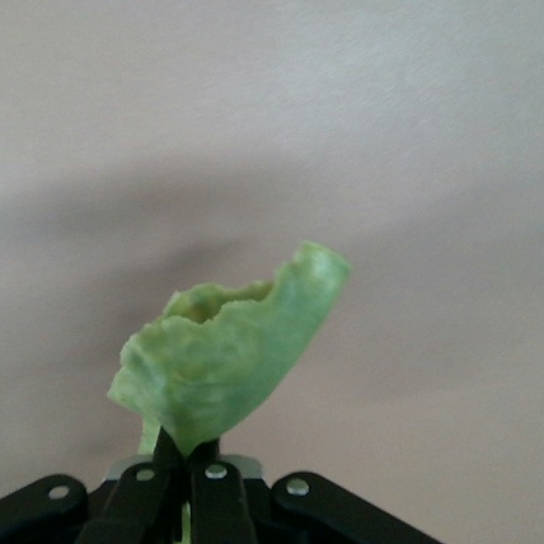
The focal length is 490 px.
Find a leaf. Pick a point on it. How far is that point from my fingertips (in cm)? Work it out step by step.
Where the fingertips would meet: at (193, 430), depth ≈ 16.4 cm
Leaf: at (223, 357), depth ≈ 13.8 cm
Forward = object depth − fingertip depth = 13.8 − 16.4 = -2.6 cm
Right of the fingertips ≈ 1.0 cm
Down from the fingertips ≈ -3.0 cm
Straight-line distance = √(forward² + right² + down²) = √((-2.6)² + 1.0² + (-3.0)²) = 4.1 cm
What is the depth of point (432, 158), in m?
0.26
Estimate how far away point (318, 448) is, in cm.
29.9
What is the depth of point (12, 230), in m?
0.28
